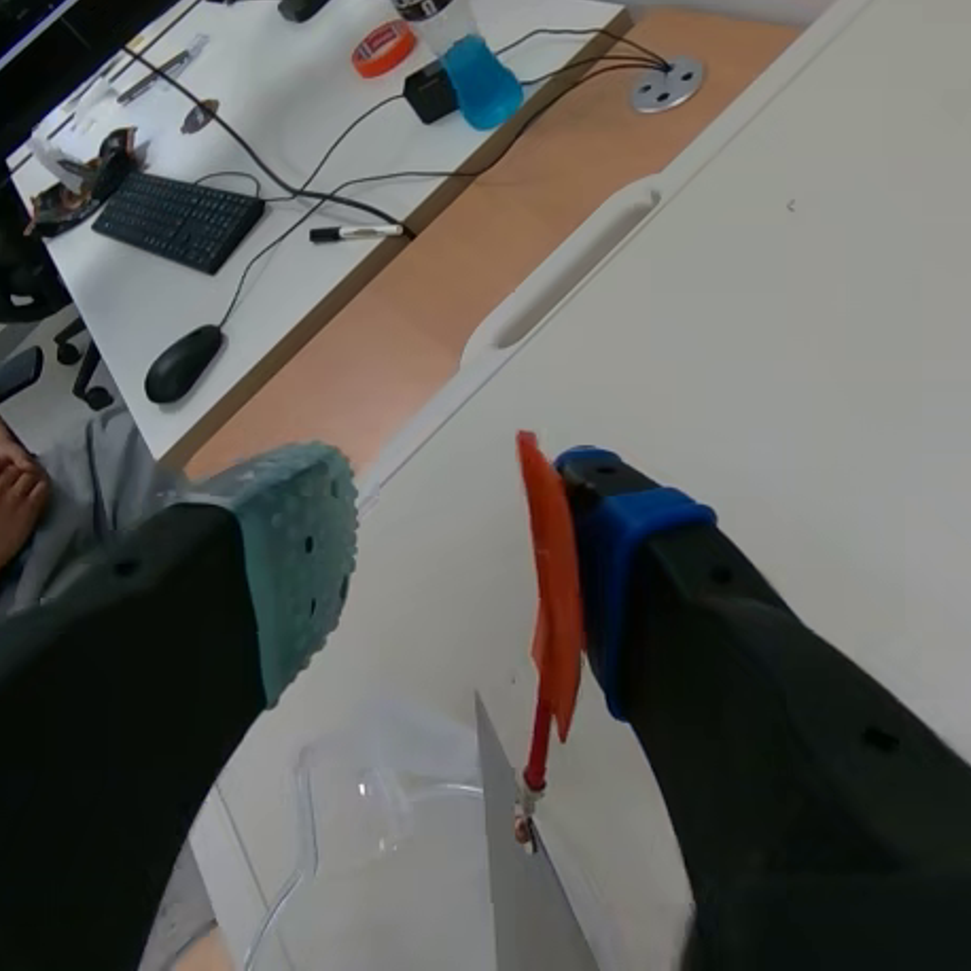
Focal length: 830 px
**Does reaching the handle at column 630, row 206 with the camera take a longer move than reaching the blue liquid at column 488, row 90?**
No.

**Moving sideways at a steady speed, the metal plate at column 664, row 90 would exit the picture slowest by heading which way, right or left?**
Left.

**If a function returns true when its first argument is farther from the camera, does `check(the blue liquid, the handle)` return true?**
Yes.

